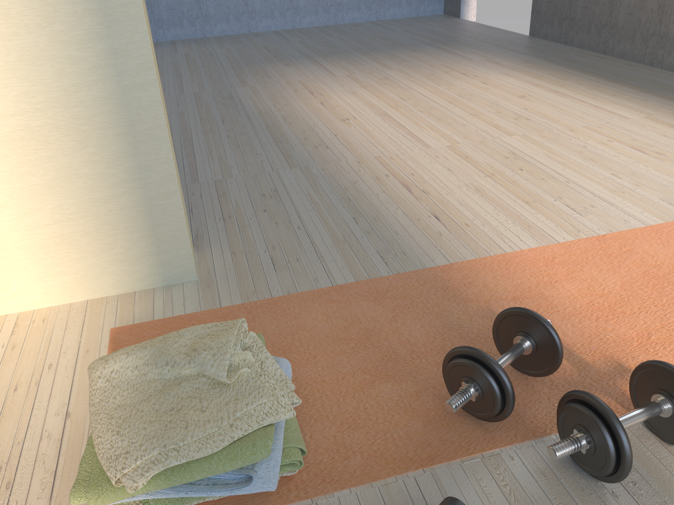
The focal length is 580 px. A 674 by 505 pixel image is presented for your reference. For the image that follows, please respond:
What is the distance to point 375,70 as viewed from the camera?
14.5ft

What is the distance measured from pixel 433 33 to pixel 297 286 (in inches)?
186

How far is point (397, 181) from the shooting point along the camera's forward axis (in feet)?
8.11

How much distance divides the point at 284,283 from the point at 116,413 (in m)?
0.77

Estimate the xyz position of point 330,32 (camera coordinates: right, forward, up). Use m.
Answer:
(-0.07, 6.19, 2.34)

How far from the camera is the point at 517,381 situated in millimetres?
1356

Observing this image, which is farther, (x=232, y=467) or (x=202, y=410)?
(x=202, y=410)

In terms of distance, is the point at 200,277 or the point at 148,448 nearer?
the point at 148,448

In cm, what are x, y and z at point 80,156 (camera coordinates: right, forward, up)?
(-70, 158, 26)

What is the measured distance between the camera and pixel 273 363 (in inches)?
48.1

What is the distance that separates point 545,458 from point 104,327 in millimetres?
1192

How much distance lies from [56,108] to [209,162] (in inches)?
51.2

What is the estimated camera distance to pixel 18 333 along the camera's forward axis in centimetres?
164

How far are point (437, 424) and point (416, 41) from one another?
479cm

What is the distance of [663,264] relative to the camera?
1771 mm

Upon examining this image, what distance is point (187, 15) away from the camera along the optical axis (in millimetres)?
6261

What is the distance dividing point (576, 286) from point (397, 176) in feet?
3.36

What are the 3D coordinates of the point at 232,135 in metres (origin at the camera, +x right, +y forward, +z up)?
(-0.57, 3.17, 0.63)

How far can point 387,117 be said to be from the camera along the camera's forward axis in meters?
3.31

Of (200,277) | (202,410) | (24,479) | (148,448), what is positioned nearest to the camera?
(148,448)

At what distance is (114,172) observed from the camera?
1626mm

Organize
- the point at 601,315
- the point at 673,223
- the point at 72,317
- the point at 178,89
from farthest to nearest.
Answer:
the point at 178,89 > the point at 673,223 > the point at 72,317 > the point at 601,315

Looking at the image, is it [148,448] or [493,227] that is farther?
[493,227]
